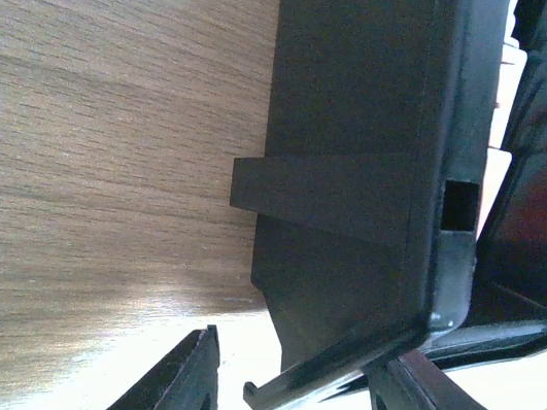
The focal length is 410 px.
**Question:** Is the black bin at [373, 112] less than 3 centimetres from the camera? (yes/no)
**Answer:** no

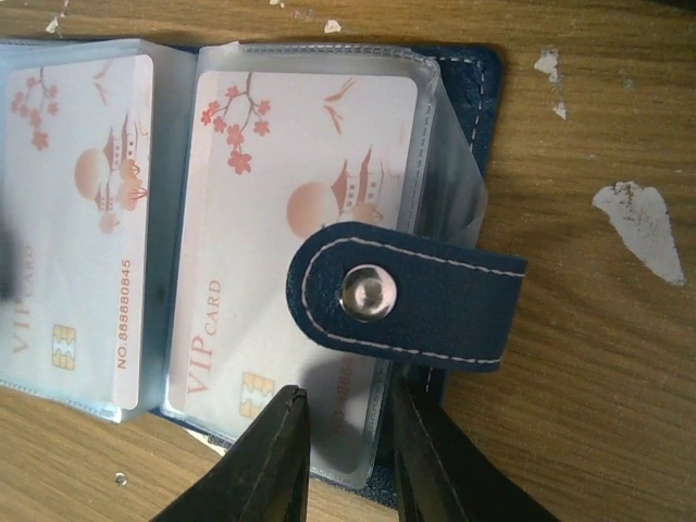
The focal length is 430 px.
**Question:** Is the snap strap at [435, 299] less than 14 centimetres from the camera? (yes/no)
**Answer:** yes

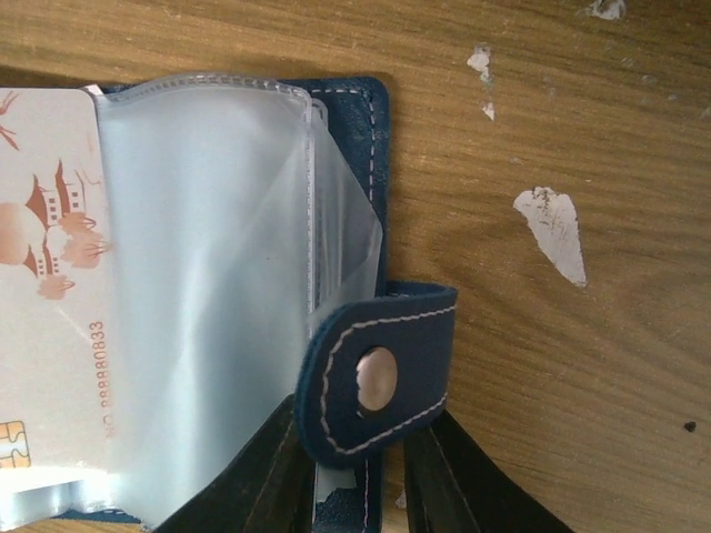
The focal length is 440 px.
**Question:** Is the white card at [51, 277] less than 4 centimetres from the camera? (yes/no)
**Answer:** no

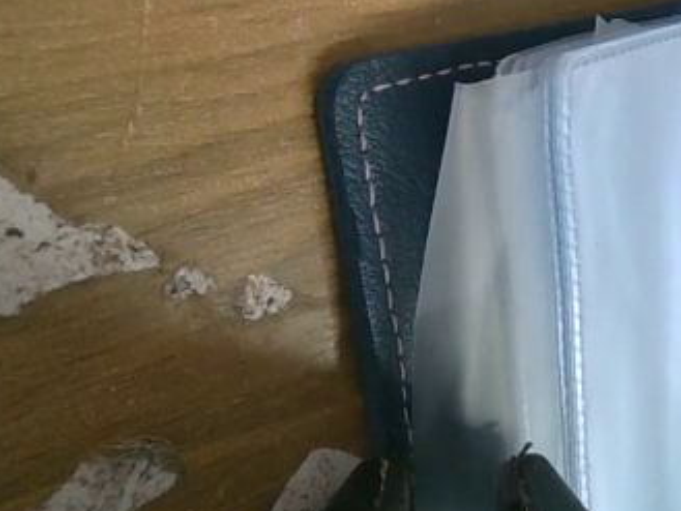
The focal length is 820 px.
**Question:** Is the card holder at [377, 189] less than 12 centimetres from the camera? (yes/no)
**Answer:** yes

